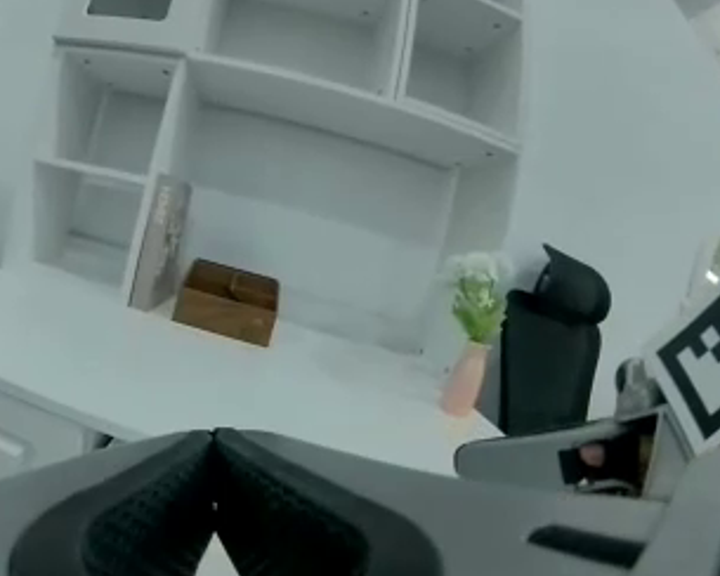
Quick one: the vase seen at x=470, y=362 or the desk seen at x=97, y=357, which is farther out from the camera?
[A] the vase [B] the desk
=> A
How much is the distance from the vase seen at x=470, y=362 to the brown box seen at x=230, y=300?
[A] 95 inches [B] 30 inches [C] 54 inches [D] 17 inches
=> D
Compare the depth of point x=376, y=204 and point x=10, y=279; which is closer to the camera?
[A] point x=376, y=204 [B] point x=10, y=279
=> B
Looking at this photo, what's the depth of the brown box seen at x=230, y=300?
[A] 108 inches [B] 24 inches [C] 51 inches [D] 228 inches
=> B
